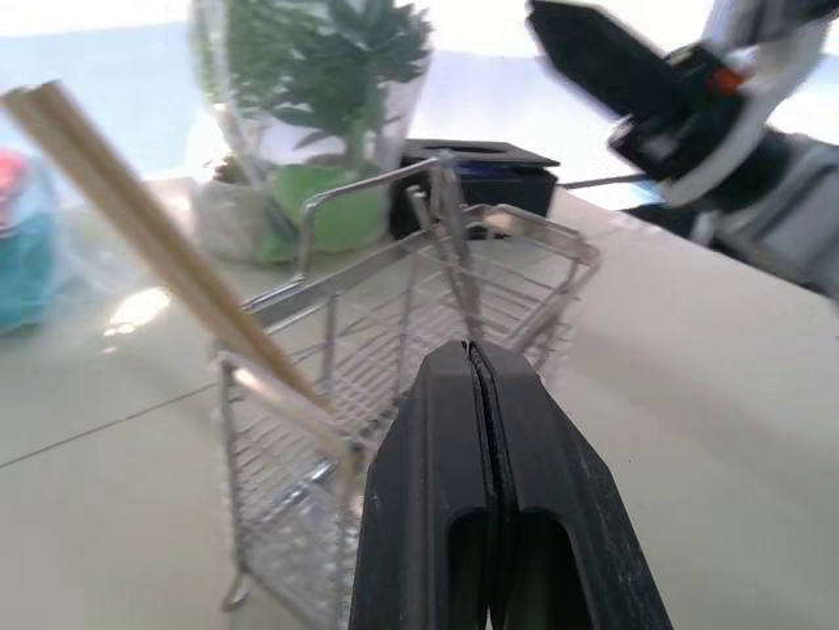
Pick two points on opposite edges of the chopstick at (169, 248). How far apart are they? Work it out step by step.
Physical size ≈ 1.4 cm
Edge pixels: (150, 265), (183, 237)
Size in the image = √((183 - 150)² + (265 - 237)²) = 43 px
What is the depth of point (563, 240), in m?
0.27
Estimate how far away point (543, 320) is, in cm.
21.7
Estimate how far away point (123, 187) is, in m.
0.15
